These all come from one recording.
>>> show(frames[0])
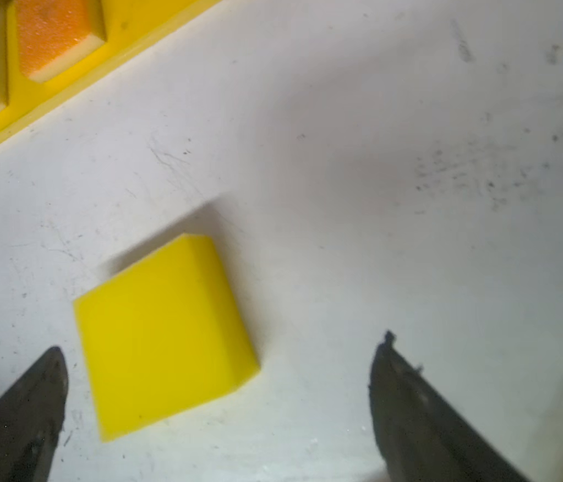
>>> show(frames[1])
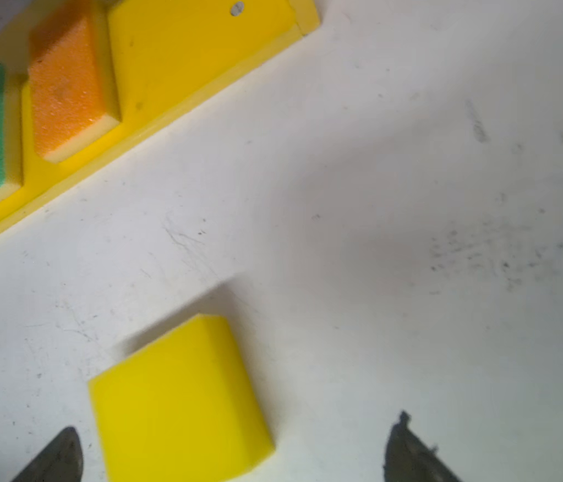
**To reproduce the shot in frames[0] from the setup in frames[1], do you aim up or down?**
Down

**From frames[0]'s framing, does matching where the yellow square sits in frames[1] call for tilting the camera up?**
Yes

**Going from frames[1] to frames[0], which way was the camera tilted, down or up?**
Down

